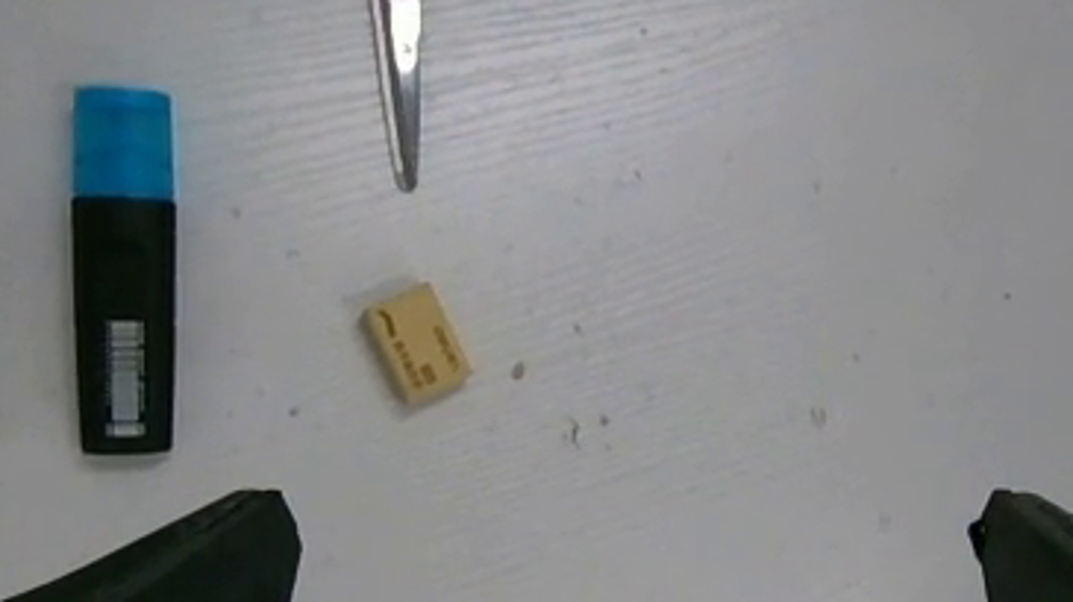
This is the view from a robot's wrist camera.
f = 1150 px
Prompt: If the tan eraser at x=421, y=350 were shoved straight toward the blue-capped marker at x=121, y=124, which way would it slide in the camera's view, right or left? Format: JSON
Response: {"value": "left"}

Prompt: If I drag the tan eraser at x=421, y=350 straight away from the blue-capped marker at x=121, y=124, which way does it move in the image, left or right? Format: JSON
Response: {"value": "right"}

